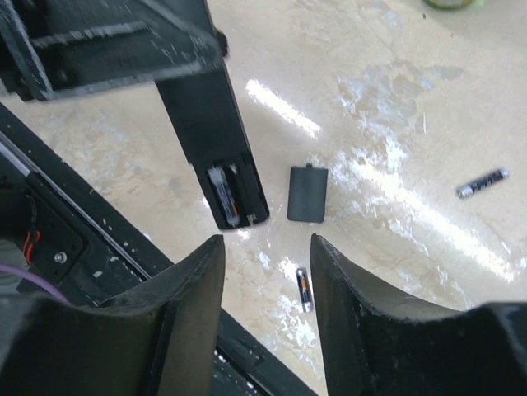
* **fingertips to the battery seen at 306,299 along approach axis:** 5.5cm
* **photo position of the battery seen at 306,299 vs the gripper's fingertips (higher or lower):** lower
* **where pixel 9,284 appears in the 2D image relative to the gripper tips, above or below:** below
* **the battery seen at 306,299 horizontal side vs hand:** right
